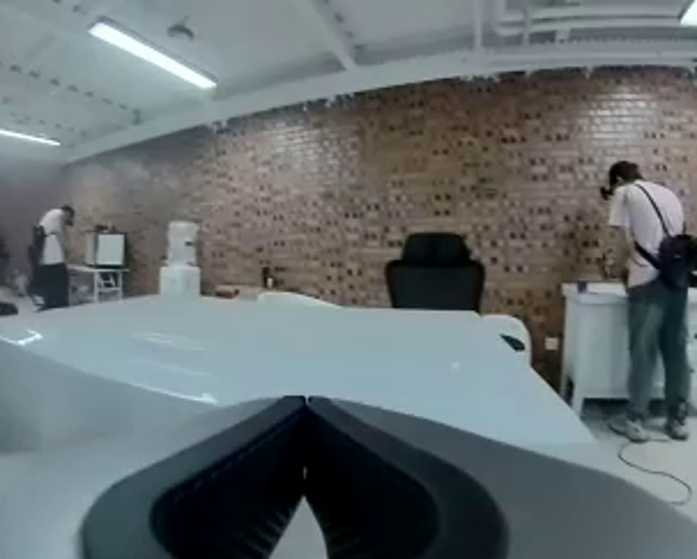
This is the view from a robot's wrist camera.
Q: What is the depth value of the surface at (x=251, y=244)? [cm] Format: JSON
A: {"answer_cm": 333.0}
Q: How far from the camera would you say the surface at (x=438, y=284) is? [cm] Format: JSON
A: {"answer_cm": 173.6}
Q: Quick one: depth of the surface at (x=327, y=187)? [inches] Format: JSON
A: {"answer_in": 117.9}
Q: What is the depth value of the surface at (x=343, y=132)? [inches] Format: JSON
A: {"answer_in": 114.6}
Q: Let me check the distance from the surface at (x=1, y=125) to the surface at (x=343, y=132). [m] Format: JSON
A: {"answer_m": 5.275}
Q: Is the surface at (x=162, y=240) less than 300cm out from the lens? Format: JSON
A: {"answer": false}
